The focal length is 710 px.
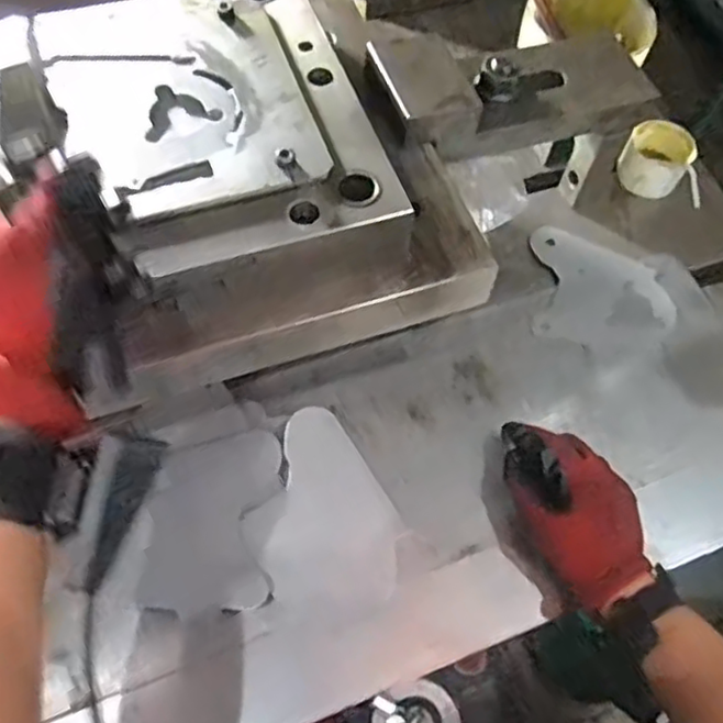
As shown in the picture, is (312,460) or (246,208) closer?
(246,208)

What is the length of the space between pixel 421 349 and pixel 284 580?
232mm

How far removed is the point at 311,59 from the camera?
536mm

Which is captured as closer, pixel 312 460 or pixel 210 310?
pixel 210 310

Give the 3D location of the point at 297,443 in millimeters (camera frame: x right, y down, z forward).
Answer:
(-51, 64, 567)

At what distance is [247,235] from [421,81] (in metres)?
0.212

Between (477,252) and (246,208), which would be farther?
(477,252)

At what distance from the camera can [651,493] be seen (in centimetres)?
59.6

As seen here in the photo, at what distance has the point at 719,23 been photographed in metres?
2.126

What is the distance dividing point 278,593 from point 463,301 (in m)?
0.256

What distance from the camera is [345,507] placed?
22.14 inches

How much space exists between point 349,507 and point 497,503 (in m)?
0.121

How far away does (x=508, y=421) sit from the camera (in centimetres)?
61.3

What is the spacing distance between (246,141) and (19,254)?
22.0cm

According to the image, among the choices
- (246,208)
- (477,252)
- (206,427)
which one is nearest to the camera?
(246,208)

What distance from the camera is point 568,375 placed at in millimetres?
643

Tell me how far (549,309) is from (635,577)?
0.259 meters

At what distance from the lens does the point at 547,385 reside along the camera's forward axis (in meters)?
0.636

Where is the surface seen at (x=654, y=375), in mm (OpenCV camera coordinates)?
(267, 12, 646)

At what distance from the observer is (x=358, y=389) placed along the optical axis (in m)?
0.626

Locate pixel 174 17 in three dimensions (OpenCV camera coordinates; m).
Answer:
(-0.146, -0.268, 0.543)

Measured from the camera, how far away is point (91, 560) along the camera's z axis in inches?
12.66

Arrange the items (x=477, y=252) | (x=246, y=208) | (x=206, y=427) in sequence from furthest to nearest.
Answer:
(x=206, y=427)
(x=477, y=252)
(x=246, y=208)
